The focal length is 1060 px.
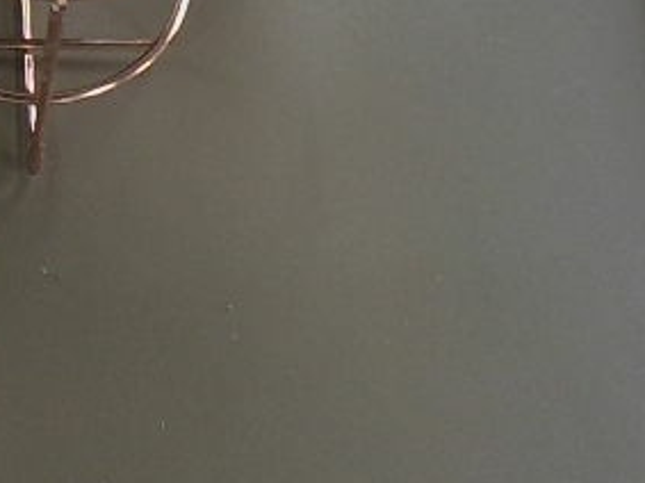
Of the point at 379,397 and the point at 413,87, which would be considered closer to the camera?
the point at 379,397

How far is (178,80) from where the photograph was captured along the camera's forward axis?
0.352 meters

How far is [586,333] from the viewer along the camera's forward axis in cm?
37.2

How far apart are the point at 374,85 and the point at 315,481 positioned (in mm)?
138

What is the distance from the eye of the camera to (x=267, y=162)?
0.353 metres

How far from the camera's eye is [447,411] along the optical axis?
0.349 meters

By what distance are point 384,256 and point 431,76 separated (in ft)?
0.235

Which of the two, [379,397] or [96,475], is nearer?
[96,475]

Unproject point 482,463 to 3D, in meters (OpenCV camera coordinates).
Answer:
(0.051, 0.071, 0.348)

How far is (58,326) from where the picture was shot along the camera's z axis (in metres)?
0.318

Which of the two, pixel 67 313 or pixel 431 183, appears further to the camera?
pixel 431 183

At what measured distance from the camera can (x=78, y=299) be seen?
32.2 centimetres

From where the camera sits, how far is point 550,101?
395mm

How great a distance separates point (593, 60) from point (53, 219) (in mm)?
212

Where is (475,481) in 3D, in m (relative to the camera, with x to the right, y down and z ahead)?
(0.049, 0.077, 0.345)

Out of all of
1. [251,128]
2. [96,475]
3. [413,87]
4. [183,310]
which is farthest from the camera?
[413,87]

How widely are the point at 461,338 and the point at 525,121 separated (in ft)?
0.284

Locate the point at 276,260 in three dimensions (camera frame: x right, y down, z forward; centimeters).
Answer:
(-1.5, 0.6, 34.5)

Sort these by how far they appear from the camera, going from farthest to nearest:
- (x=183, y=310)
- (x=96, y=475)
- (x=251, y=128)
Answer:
(x=251, y=128)
(x=183, y=310)
(x=96, y=475)

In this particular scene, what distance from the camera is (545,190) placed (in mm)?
384

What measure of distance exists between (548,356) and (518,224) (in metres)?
0.047

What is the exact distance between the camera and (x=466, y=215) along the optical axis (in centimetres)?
37.1

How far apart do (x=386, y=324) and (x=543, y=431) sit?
6.3 centimetres
